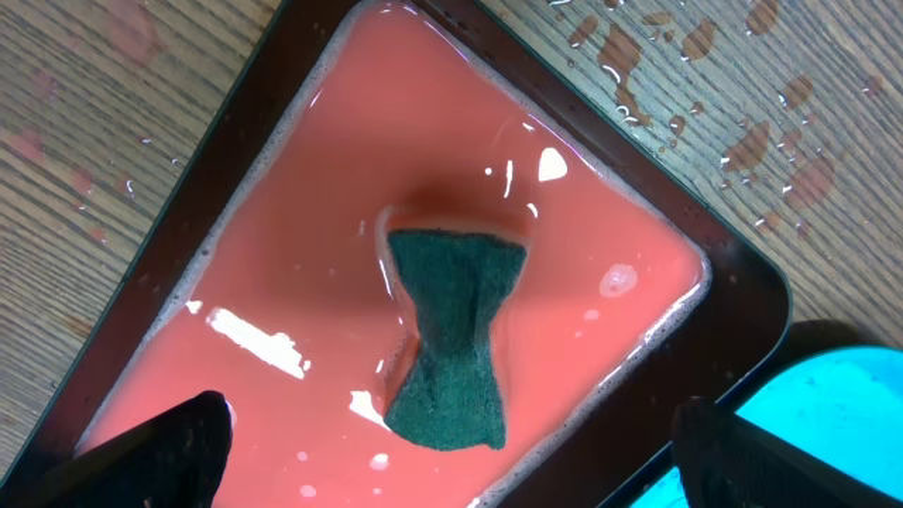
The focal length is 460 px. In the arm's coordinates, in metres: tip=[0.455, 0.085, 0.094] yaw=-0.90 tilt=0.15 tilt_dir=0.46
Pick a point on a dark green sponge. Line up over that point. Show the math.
Dark green sponge: at (455, 339)
Going straight down, the gripper lands at: (444, 292)
Gap right in the image ≈ 0.004 m
Gap up in the image ≈ -0.018 m
Image right, in the arm's axes = (cos(yaw), sin(yaw)) = (cos(-0.90), sin(-0.90)) = (0.622, -0.783)
Image up, in the arm's axes = (-sin(yaw), cos(yaw)) = (0.783, 0.622)
Move = gap right × image right + gap up × image up = 0.004 × (0.622, -0.783) + (-0.018) × (0.783, 0.622) = (-0.012, -0.014) m
Goal = tip + move = (0.455, 0.085) + (-0.012, -0.014) = (0.443, 0.071) m
Length of the move = √((-0.012)² + (-0.014)²) = 0.018 m
Lined up to begin with (within 0.02 m)? 0.018 < 0.02, so yes
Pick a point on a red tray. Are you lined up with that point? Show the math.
Red tray: at (268, 268)
Going straight down, the gripper lands at: (444, 292)
Gap right in the image ≈ -0.070 m
Gap up in the image ≈ -0.002 m
Image right, in the arm's axes = (cos(yaw), sin(yaw)) = (cos(-0.90), sin(-0.90)) = (0.622, -0.783)
Image up, in the arm's axes = (-sin(yaw), cos(yaw)) = (0.783, 0.622)
Move = gap right × image right + gap up × image up = -0.070 × (0.622, -0.783) + (-0.002) × (0.783, 0.622) = (-0.045, 0.054) m
Goal = tip + move = (0.455, 0.085) + (-0.045, 0.054) = (0.410, 0.139) m
Length of the move = √((-0.045)² + 0.054²) = 0.070 m
Lined up (within 0.02 m)? 0.070 ≥ 0.02, so no
